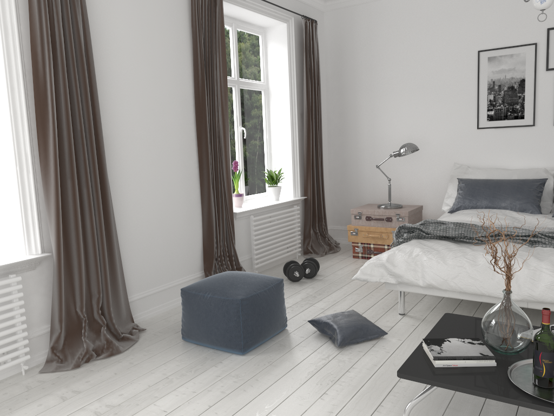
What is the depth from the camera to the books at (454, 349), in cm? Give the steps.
Opposite edges: (423, 339), (494, 358)
Actual size across the view: about 33.0 cm
Apparent size = sqrt((494 - 423)^2 + (358 - 339)^2) = 73 px
Focal length: about 480 px
Depth = focal length * actual size / apparent size = 480 * 33.0 / 73 = 217.0 cm
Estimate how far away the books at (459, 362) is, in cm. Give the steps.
Opposite edges: (425, 353), (494, 357)
Actual size across the view: about 30.8 cm
Apparent size = sqrt((494 - 425)^2 + (357 - 353)^2) = 69 px
Depth = focal length * actual size / apparent size = 480 * 30.8 / 69 = 214.3 cm
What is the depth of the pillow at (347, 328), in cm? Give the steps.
Opposite edges: (308, 321), (387, 333)
Actual size across the view: about 53.2 cm
Apparent size = sqrt((387 - 308)^2 + (333 - 321)^2) = 80 px
Depth = focal length * actual size / apparent size = 480 * 53.2 / 80 = 319.2 cm
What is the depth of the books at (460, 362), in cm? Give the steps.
Opposite edges: (425, 352), (496, 364)
Actual size across the view: about 32.1 cm
Apparent size = sqrt((496 - 425)^2 + (364 - 352)^2) = 72 px
Depth = focal length * actual size / apparent size = 480 * 32.1 / 72 = 214.0 cm
